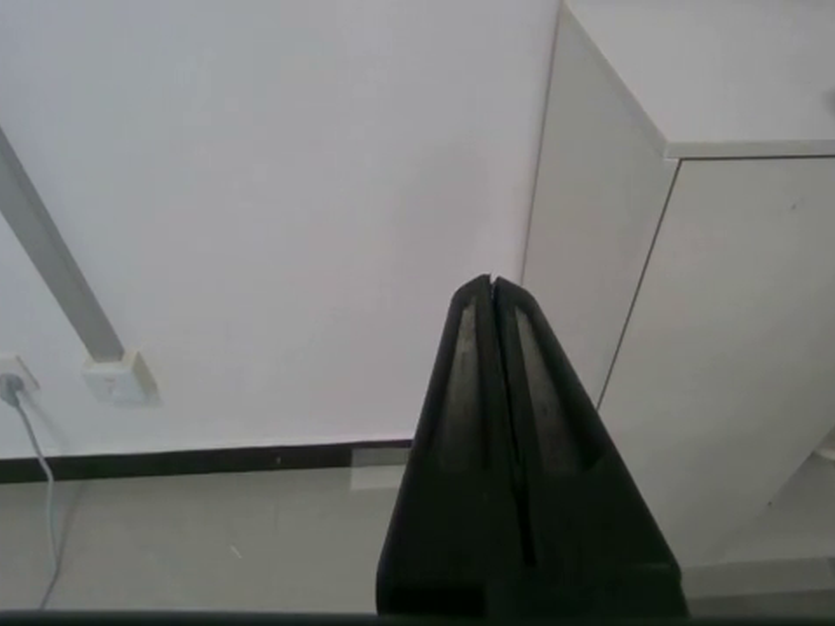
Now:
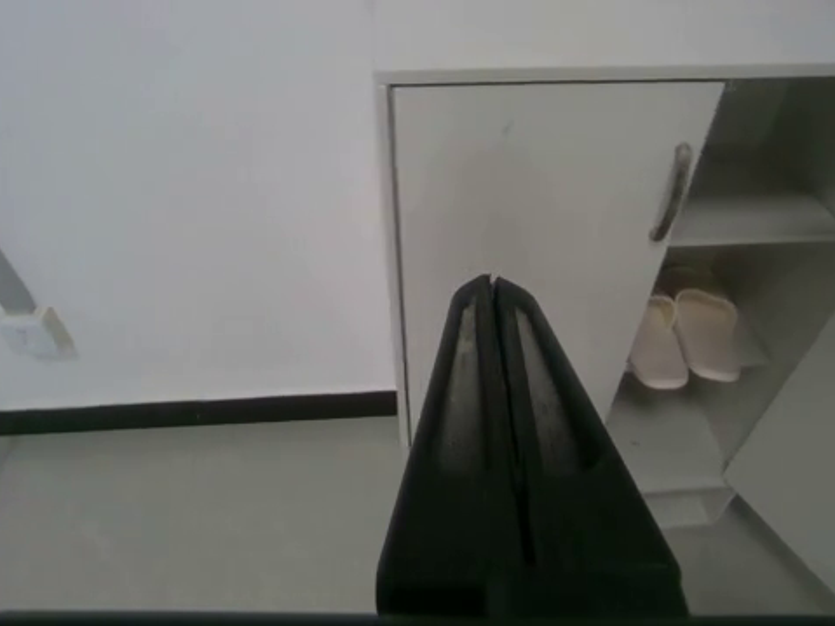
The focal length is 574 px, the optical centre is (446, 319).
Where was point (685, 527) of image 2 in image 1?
[814, 591]
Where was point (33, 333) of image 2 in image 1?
[121, 382]
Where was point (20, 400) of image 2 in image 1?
[94, 445]
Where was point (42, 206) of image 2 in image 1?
[144, 251]
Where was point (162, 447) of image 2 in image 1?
[243, 495]
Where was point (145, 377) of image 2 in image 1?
[229, 423]
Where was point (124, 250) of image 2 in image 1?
[226, 296]
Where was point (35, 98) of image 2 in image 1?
[151, 138]
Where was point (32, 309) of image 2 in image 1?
[120, 356]
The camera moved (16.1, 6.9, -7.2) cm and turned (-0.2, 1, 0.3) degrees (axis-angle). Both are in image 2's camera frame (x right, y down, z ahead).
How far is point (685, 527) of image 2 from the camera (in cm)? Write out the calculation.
Match in image 1: (814, 591)
Lens distortion: small
With the camera's turn undone = (814, 591) rotated by (0.2, -1, -0.3) degrees = (801, 584)
Disparity in x = 801 − 685 = 116 px
Pixels from centre = 801 − 446 = 355 px
Depth = (focal length × move right − pixels from centre × move ahead) ÷ disparity = (574 × 16.1 − 355 × (-7.2)) ÷ 116 = (9241.4 − (-2556)) ÷ 116 = 11797.4 ÷ 116 = 101.7 cm
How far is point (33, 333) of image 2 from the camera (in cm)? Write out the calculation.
Match in image 1: (121, 382)
Lens distortion: small
With the camera's turn undone = (121, 382) rotated by (0.2, -1, -0.3) degrees = (108, 382)
Disparity in x = 108 − 33 = 75 px
Pixels from centre = 108 − 446 = -338 px
Depth = (focal length × move right − pixels from centre × move ahead) ÷ disparity = (574 × 16.1 − (-338) × (-7.2)) ÷ 75 = (9241.4 − 2433.6) ÷ 75 = 6807.8 ÷ 75 = 90.8 cm
